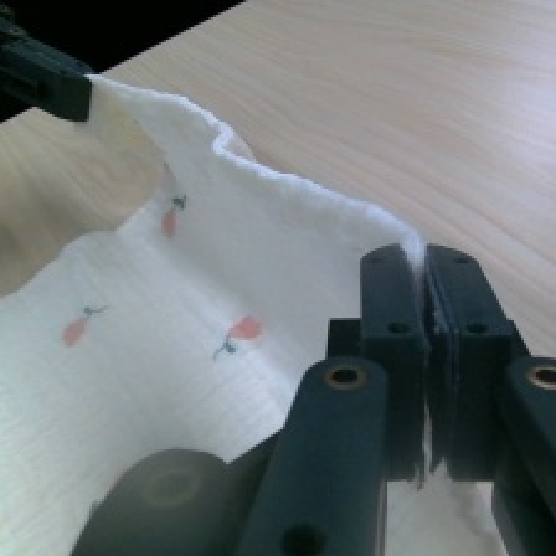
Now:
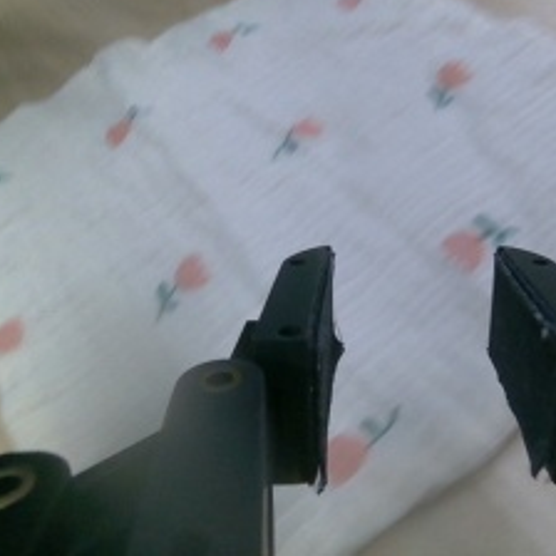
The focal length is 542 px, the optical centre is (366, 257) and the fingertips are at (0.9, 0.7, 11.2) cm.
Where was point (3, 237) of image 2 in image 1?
out of view
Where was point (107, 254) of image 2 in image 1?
[50, 467]
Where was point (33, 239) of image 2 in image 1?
out of view
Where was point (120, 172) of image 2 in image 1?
[72, 374]
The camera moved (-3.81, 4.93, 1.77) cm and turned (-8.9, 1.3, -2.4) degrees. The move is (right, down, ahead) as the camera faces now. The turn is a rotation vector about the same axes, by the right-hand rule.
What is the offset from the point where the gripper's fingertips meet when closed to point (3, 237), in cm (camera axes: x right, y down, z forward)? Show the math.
In image 1: out of view, so can't triangulate
Estimated depth ≈ 23.2 cm
Right of the camera ≈ -15.7 cm
Down from the camera ≈ -0.9 cm
Offset = (right, down, depth) − fingertips = (-15.7, -0.9, 23.2) − (0.9, 0.7, 11.2) = (-16.6, -1.6, 12.0) cm
Between the fingers? no
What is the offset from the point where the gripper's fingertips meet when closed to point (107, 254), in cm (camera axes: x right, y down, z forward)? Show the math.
In image 1: (50, 467)
Lens distortion: small
Corrected for the turn = (50, 467) rotated by (8.9, -1.3, 2.4) degrees = (41, 364)
Parallax in y = 364 − 254 = 110 px
Pixels from centre = 364 − 257 = 107 px
Depth = (focal length × move down − pixels from centre × move ahead) ÷ parallax = (542 × 4.93 − 107 × 1.77) ÷ 110 = (2672.06 − 189.39) ÷ 110 = 2482.67 ÷ 110 = 22.6 cm
Right of the camera = (x − centre x) × depth ÷ focal length = (107 − 366) × 22.6 ÷ 542 = -10.8 cm
Down from the camera = (y − centre y) × depth ÷ focal length = (254 − 257) × 22.6 ÷ 542 = -0.1 cm
Offset = (right, down, depth) − fingertips = (-10.8, -0.1, 22.6) − (0.9, 0.7, 11.2) = (-11.7, -0.8, 11.4) cm
Between the fingers? no
